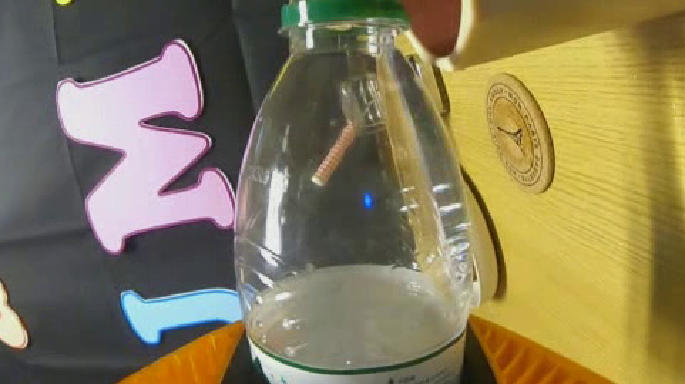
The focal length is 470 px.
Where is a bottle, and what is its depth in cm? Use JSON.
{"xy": [349, 236], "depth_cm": 9.8}
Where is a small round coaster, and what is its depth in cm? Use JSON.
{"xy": [514, 115], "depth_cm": 33.3}
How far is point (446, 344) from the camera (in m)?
0.101
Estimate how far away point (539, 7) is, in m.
0.105
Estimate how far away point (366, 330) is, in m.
0.095
